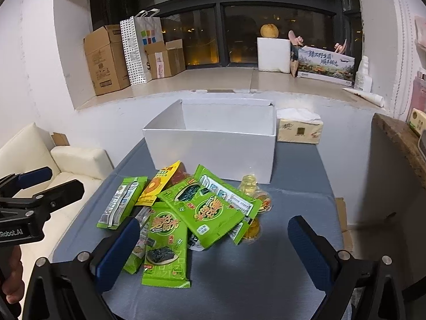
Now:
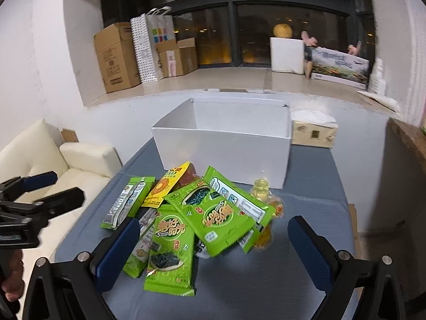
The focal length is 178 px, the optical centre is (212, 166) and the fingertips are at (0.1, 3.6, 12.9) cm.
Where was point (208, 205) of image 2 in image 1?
[199, 201]
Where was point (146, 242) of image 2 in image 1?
[142, 239]
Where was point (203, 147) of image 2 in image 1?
[193, 147]
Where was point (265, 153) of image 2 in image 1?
[251, 150]
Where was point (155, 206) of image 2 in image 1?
[149, 204]
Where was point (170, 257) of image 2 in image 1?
[165, 251]
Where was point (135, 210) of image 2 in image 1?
[129, 209]
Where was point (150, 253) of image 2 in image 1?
[146, 249]
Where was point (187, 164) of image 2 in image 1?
[178, 163]
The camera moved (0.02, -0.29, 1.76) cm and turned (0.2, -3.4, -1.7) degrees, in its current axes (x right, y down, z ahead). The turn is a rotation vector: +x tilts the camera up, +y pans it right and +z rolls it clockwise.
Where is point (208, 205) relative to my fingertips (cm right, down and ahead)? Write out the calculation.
In image 1: (199, 201)
Lens distortion: small
Without the rotation = (199, 201) rotated by (-0.2, 3.4, 1.7) degrees = (209, 201)
Disparity in y = 201 - 205 = -4 px, too small to triangulate
Estimated depth ≈ 26.7 cm
Right of the camera ≈ -0.6 cm
Down from the camera ≈ 6.0 cm
From the fingertips = (right, down, depth) - fingertips = (-0.6, 6.0, 26.7) - (0.1, 3.6, 12.9) = (-0.7, 2.4, 13.8) cm
Between the fingers? no
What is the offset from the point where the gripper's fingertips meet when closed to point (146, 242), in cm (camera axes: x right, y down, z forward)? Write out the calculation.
In image 1: (142, 239)
Lens distortion: too large to triangulate
Estimated depth ≈ 26.2 cm
Right of the camera ≈ -10.9 cm
Down from the camera ≈ 12.6 cm
From the fingertips = (right, down, depth) - fingertips = (-10.9, 12.6, 26.2) - (0.1, 3.6, 12.9) = (-11.0, 9.0, 13.3) cm
Between the fingers? no
